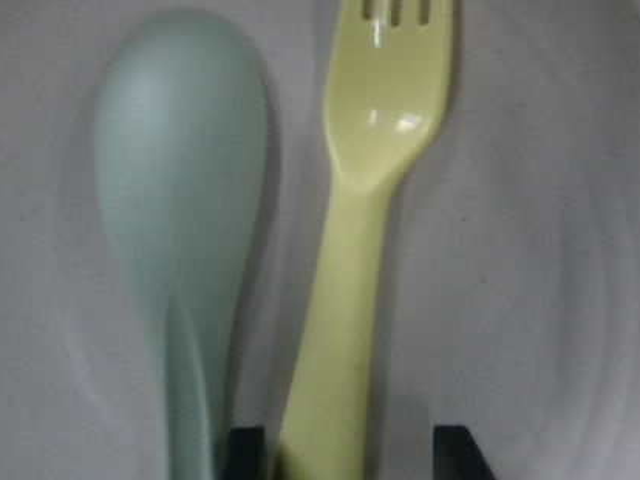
Question: How far does the grey-green spoon at x=186, y=194 lie from the point of view of this shot? Reply in plain English.
Answer: The depth is 14 cm.

Question: How far does the off-white plate at x=572, y=301 lie from the point of view of this shot? Reply in plain English.
Answer: The depth is 16 cm.

Question: How far does the pale-yellow fork at x=379, y=149 lie from the point of view of this shot? Reply in plain English.
Answer: The depth is 15 cm.

Question: How far does the point at x=535, y=471 lie from the point of view of this shot? Reply in plain English.
Answer: The depth is 16 cm.

Question: How far does the point at x=486, y=250 lie from the point of view of this shot? Reply in plain English.
Answer: The depth is 16 cm.

Question: How far does the point at x=531, y=53 lie from the point of view of this shot? Reply in plain English.
Answer: The depth is 15 cm.

Question: I want to know how far the point at x=330, y=448 is from the camera. Reply in plain English.
Answer: 15 cm.

